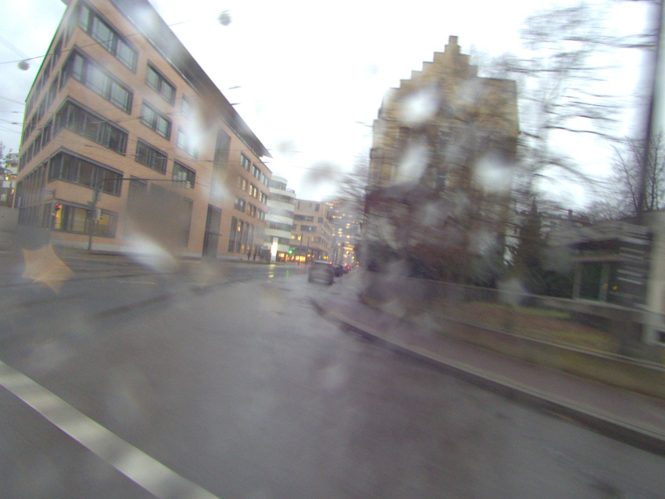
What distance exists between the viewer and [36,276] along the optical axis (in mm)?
12015

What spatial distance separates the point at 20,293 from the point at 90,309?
75.2 inches

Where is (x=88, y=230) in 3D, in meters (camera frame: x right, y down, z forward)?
(-19.75, -1.47, 33.77)

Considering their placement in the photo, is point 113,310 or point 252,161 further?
point 252,161

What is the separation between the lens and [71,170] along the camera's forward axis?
101 feet

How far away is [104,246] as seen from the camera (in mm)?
35203

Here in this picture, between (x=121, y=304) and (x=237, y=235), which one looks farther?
(x=237, y=235)

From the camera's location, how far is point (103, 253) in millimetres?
31391

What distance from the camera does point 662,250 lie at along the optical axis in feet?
52.3

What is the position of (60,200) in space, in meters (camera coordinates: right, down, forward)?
(-19.43, -3.34, 29.75)

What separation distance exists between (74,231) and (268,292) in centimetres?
2251

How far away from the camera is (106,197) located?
3490 cm

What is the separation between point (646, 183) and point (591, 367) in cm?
347

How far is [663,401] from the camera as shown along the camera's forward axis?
6.29 meters

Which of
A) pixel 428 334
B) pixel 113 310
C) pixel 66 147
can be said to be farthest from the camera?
pixel 66 147

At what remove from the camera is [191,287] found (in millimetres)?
14520

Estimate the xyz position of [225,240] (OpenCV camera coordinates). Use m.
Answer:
(-16.83, -1.36, 65.79)

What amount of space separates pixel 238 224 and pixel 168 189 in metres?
26.3

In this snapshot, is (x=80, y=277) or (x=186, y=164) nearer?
(x=80, y=277)

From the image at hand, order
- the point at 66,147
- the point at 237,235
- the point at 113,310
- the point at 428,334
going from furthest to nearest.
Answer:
the point at 237,235 > the point at 66,147 > the point at 428,334 > the point at 113,310

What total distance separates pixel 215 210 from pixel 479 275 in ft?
139

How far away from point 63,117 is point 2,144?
21.9 feet

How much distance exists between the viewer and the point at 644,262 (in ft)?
25.2
